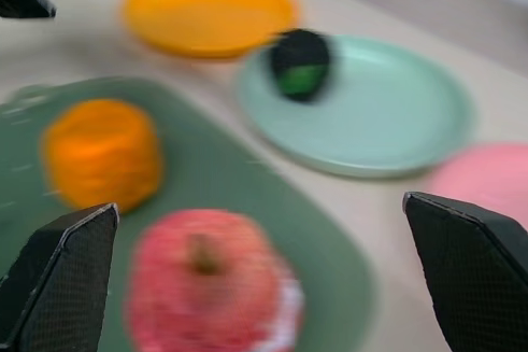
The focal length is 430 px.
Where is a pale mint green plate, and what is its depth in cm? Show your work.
Pixel: (391, 114)
Edge pixels: (241, 106), (472, 106)
Span in the image = 472 - 241 = 231 px
Actual span ≈ 18.5 cm
Depth = focal length × actual span / span in the image = 430 × 18.5 / 231 = 34.4 cm
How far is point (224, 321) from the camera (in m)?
0.162
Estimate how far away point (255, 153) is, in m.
0.322
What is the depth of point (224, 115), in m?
0.357
